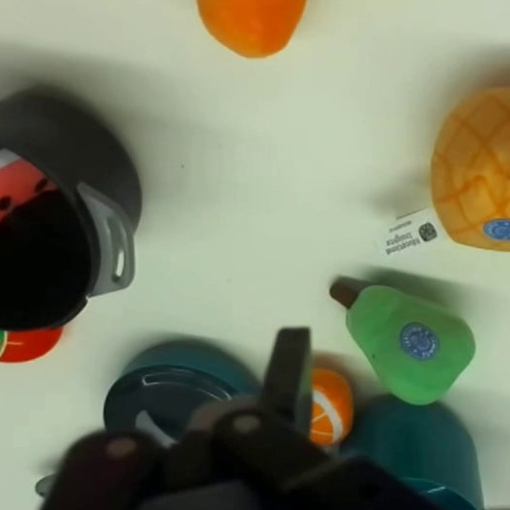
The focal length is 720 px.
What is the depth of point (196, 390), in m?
0.479
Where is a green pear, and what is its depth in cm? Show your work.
Pixel: (416, 341)
Opposite edges: (335, 284), (456, 379)
Size in the image = sqrt((456 - 335)^2 + (379 - 284)^2) = 154 px
Physical size: about 9.8 cm
Depth = focal length * physical size / size in the image = 720 * 9.8 / 154 = 45.8 cm
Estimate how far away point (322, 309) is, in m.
0.477
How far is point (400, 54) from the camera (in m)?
0.386
